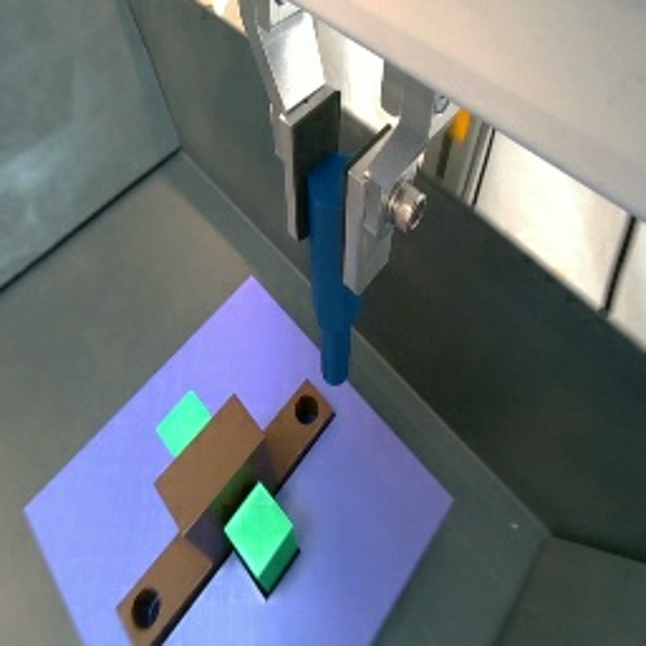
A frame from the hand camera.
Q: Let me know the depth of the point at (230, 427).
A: The camera is 23.5 centimeters from the point at (230, 427).
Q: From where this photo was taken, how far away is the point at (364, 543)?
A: About 28.1 centimeters.
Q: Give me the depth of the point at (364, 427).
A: Somewhere near 31.7 centimeters.
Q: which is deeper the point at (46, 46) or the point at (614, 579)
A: The point at (46, 46), it's more distant.
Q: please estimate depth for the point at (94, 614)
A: Approximately 26.5 centimeters.
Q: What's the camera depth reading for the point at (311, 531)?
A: Somewhere near 28.5 centimeters.
